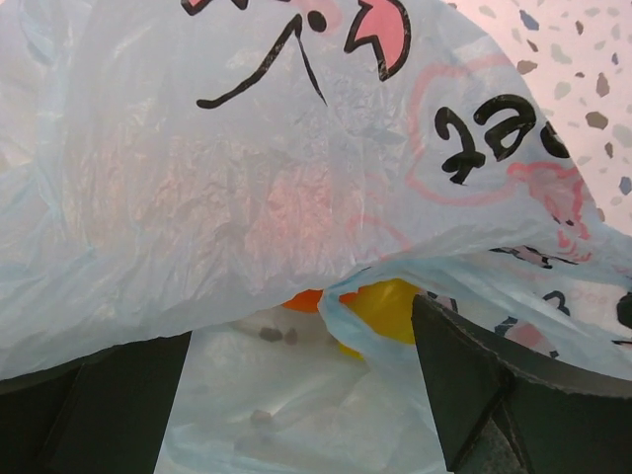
Operator: How far does the camera sit from the yellow fruit @ (387, 305) (centimeters)? Tell me briefly.
Robot: The yellow fruit @ (387, 305) sits about 21.0 cm away.
Operator: Distance of the orange fruit @ (304, 299) from the lens (centimeters)? Tell me briefly.
Robot: Looks like 22.4 cm.
Operator: Distance from the yellow fruit @ (387, 305) to the orange fruit @ (304, 299) (centimeters)? Tell me briefly.
Robot: Roughly 4.8 cm.
